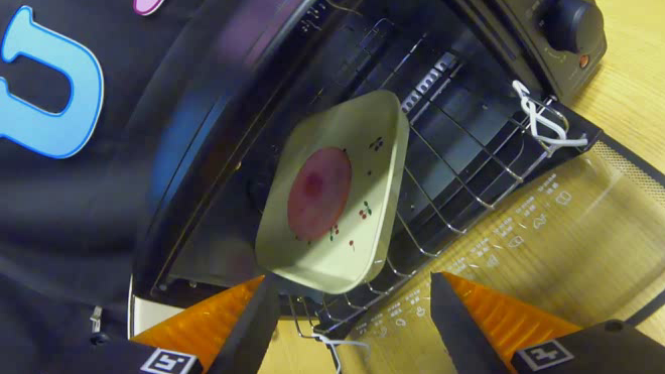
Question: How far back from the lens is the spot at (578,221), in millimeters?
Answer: 159

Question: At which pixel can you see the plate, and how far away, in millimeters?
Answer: (375,179), 190 millimetres

